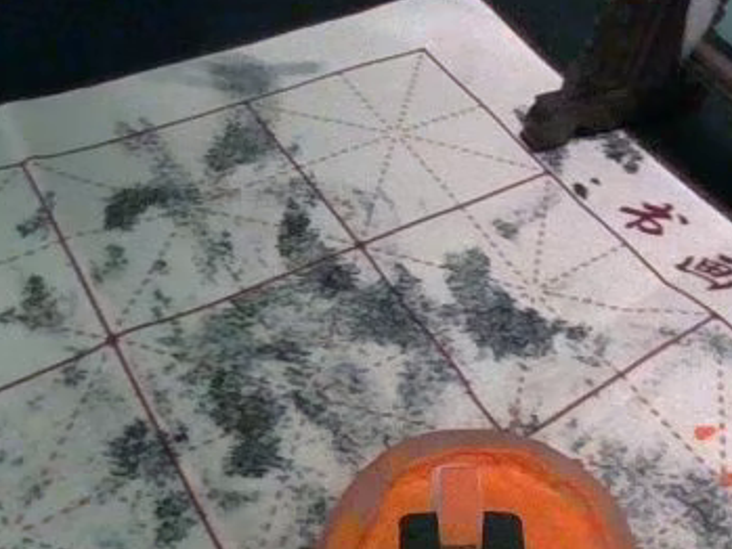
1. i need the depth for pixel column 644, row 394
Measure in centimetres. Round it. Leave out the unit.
28
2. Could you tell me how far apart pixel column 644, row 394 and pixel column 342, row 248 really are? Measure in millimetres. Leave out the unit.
125
